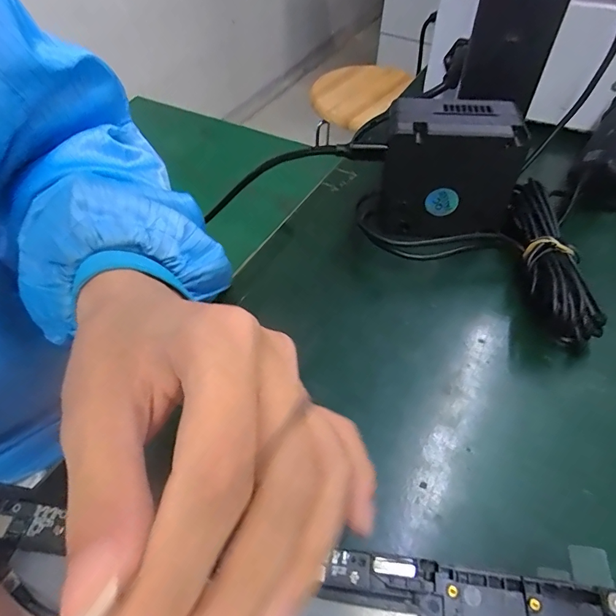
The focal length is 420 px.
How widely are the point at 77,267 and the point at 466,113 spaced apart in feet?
0.74

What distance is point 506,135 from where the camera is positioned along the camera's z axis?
23.0 centimetres

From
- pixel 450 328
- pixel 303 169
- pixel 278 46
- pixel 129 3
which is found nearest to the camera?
pixel 450 328

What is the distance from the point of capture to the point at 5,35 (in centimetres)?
20.2

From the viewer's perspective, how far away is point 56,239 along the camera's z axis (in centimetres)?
18.7

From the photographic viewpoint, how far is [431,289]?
0.815ft

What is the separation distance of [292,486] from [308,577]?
0.98 inches

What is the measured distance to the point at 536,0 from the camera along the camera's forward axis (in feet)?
0.76

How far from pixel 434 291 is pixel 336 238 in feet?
0.28

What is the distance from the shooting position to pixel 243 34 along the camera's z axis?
1.67 metres

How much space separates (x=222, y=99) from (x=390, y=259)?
6.007 ft

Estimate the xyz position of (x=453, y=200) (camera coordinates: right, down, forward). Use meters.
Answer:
(0.089, -0.066, 0.255)

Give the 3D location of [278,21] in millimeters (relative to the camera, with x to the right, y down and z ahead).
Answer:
(-118, -1160, 1688)

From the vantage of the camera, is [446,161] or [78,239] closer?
[78,239]

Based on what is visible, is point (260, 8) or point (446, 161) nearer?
point (446, 161)

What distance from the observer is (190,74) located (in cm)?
169.9

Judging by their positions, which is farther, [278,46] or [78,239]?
[278,46]

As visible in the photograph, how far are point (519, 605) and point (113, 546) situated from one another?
0.11 metres

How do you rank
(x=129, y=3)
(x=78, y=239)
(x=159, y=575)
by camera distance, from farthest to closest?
1. (x=129, y=3)
2. (x=78, y=239)
3. (x=159, y=575)

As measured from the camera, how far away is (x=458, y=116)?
0.24 m

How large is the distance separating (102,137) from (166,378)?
22.6 cm

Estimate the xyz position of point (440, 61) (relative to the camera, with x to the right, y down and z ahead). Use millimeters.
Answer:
(113, -210, 355)

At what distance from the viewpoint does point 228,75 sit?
1777 mm
